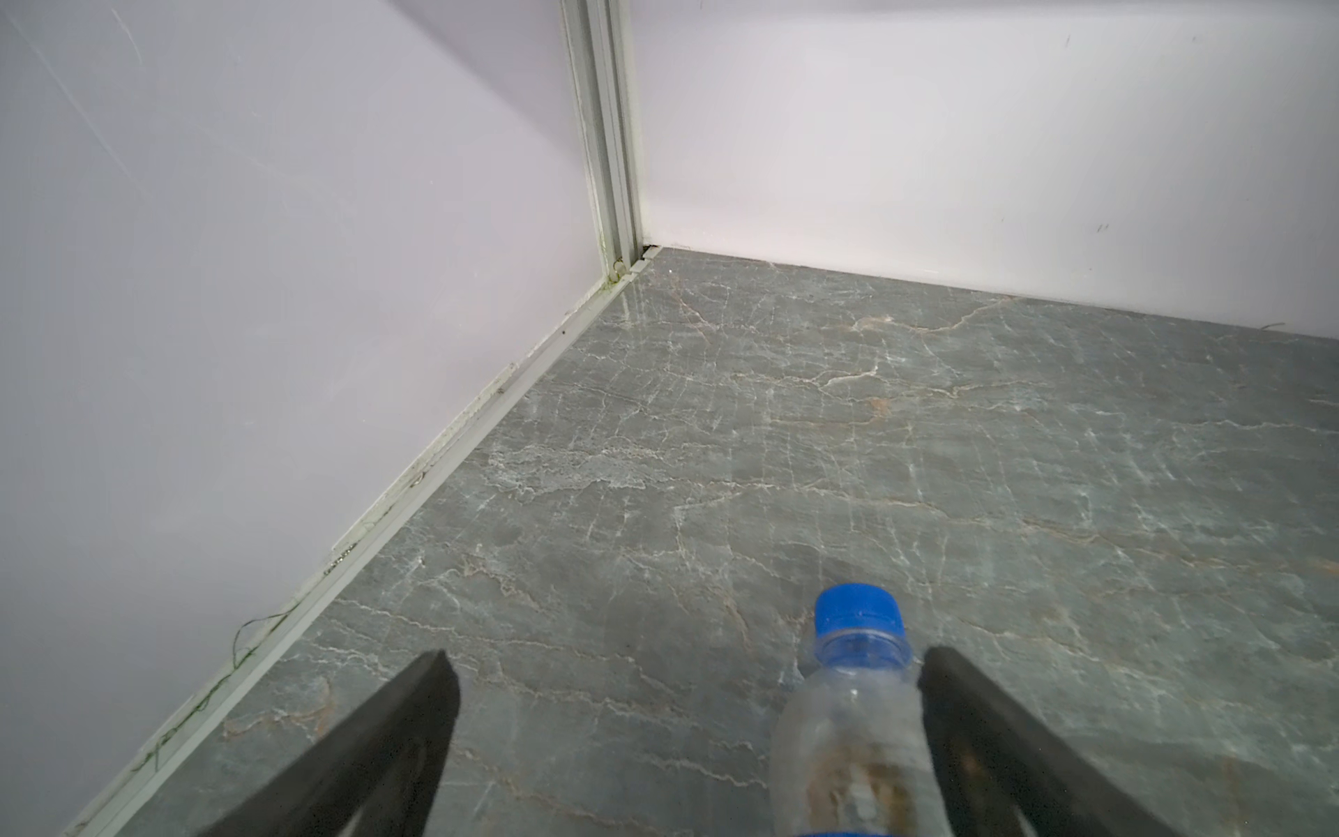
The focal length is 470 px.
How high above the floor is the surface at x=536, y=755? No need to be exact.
0 centimeters

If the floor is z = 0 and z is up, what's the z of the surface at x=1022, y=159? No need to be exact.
8 centimeters

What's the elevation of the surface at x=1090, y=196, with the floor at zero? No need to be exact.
6 centimeters

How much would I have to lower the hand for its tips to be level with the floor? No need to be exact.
10 centimeters

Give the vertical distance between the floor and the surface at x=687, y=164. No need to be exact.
6 centimeters

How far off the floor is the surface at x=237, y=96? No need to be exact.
17 centimeters

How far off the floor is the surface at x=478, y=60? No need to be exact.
16 centimeters

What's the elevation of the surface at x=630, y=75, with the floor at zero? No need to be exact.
13 centimeters

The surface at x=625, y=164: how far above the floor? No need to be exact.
6 centimeters

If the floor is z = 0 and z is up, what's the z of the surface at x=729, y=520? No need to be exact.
0 centimeters

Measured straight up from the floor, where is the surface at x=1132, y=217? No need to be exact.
5 centimeters

